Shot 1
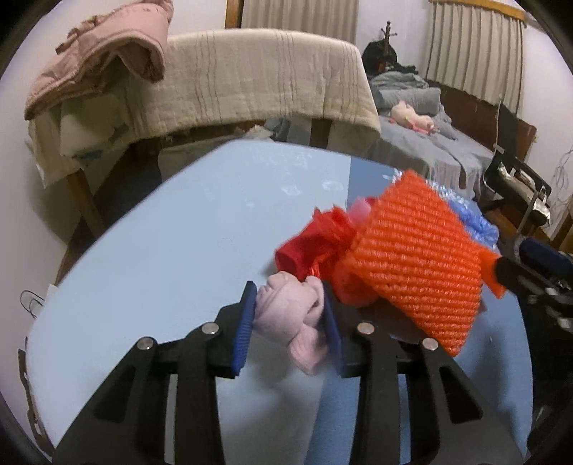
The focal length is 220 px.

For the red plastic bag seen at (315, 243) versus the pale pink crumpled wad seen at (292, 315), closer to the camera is the pale pink crumpled wad.
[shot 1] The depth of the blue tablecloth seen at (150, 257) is 0.198 m.
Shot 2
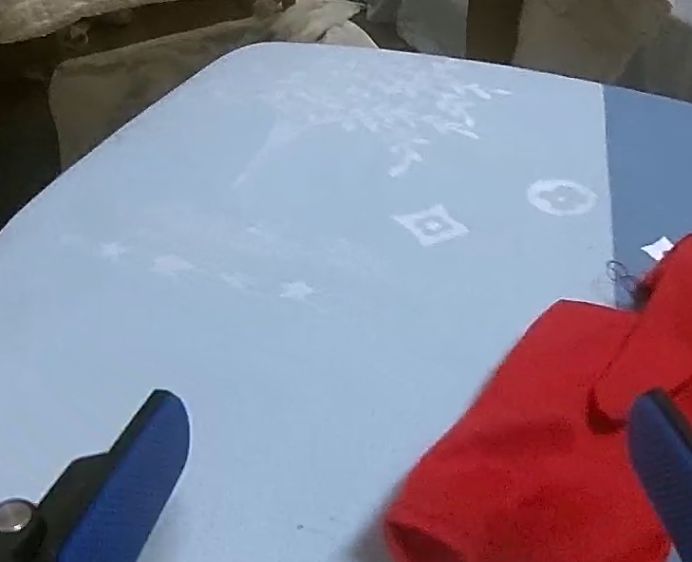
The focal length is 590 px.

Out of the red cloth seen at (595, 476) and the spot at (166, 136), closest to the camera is the red cloth seen at (595, 476).
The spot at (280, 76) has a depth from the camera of 0.370 m.
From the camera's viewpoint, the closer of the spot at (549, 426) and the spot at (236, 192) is the spot at (549, 426).
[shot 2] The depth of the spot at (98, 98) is 1.560 m.
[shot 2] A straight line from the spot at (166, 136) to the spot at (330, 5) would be 1.917 m long.
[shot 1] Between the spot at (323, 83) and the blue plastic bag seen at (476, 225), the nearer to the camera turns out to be the blue plastic bag seen at (476, 225).
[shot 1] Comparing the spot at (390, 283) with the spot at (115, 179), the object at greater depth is the spot at (115, 179).
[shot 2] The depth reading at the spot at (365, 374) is 0.190 m.
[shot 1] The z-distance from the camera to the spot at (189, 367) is 0.055 m.
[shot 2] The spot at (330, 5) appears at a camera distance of 1.991 m.
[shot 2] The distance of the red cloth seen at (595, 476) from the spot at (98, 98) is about 1.728 m.
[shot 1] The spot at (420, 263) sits 0.135 m from the camera.
